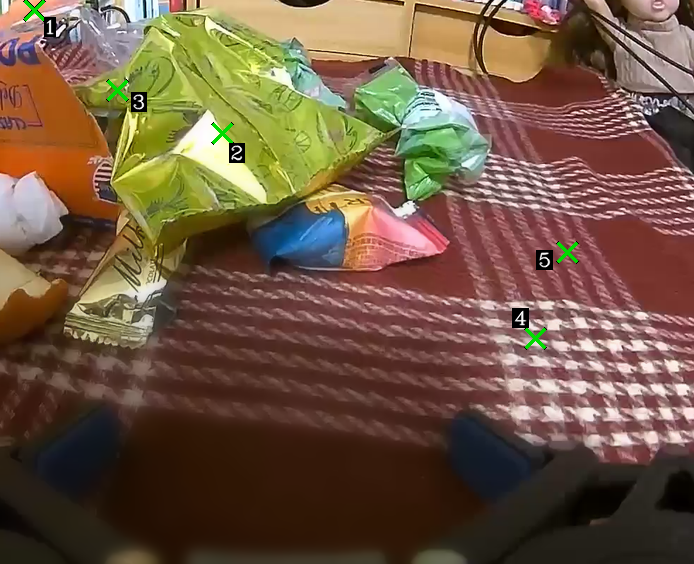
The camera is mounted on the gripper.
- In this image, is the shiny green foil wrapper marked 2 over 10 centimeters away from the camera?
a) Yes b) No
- a
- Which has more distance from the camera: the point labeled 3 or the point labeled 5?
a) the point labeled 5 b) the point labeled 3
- a
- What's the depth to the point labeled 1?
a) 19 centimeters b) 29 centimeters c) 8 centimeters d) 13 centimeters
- a
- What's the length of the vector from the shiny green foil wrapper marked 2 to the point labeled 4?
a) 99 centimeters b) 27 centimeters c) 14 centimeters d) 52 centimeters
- c
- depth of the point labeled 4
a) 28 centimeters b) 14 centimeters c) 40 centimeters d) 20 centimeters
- d
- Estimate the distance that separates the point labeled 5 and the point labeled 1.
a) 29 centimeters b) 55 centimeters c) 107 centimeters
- a
